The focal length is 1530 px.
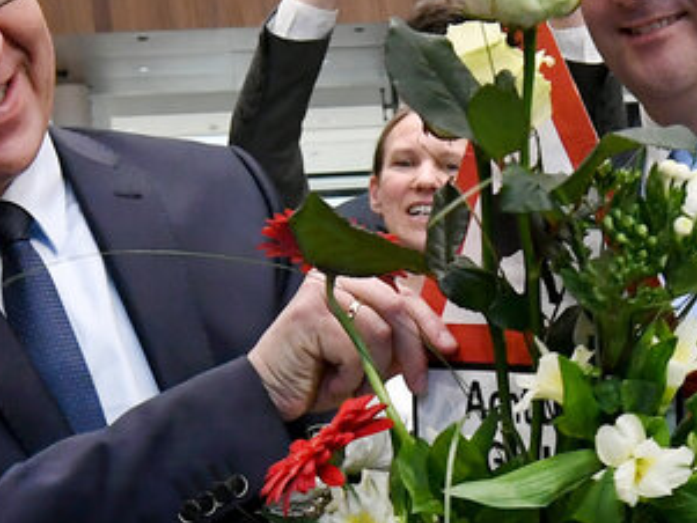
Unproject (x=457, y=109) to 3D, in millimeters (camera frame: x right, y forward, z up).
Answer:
(66, 954, 93)

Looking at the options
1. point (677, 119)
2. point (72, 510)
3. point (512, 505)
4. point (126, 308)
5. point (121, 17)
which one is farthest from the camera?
point (121, 17)

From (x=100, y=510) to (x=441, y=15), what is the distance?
1.42 m

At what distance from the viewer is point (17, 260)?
1.41 m

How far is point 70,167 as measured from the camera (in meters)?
1.51

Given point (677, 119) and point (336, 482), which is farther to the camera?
point (677, 119)

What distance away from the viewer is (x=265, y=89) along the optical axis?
193 cm

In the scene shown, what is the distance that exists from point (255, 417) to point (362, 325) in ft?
0.49

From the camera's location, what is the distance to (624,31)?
1.69 meters

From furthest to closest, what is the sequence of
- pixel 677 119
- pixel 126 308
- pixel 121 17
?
pixel 121 17
pixel 677 119
pixel 126 308

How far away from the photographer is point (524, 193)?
89 centimetres

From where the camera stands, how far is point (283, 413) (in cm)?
127

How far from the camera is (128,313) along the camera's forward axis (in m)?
1.42

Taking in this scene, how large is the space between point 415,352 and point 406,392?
0.17 meters

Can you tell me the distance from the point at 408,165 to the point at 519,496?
5.40 ft

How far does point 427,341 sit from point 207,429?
227 millimetres

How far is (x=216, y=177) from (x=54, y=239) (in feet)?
0.69

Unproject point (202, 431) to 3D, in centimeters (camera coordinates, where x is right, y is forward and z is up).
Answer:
(-12, 124, -14)

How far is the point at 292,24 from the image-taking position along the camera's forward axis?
1.88m

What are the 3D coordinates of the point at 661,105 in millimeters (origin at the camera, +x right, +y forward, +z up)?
(338, 1728, 172)

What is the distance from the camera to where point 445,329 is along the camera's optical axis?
111 centimetres

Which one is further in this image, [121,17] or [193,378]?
[121,17]

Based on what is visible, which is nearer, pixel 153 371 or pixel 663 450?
pixel 663 450
